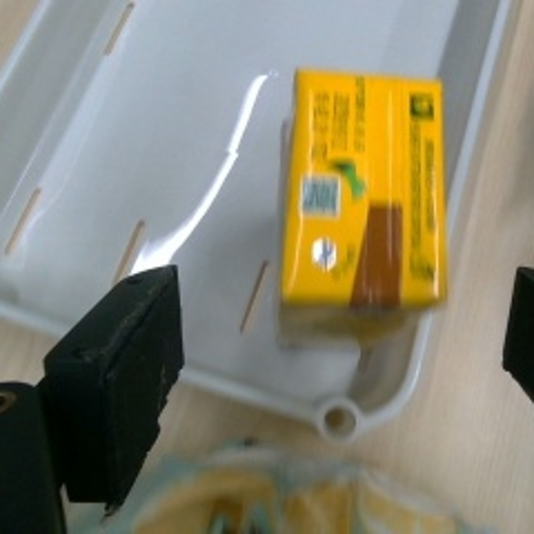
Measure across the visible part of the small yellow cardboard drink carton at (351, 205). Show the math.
True size ≈ 3.9 cm
Opposite edges: (287, 201), (443, 212)
Size in pixels = √((443 − 287)² + (212 − 201)²) = 156 px
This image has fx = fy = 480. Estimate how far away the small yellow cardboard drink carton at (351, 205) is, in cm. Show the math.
Depth = focal length × true size ÷ size in pixels = 480 × 3.9 ÷ 156 = 12.0 cm
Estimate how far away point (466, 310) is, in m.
0.226
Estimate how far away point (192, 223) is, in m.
0.235
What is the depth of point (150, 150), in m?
0.245
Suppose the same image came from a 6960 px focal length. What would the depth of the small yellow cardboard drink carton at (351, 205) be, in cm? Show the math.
Depth = focal length × true size ÷ size in pixels = 6960 × 3.9 ÷ 156 = 174.0 cm
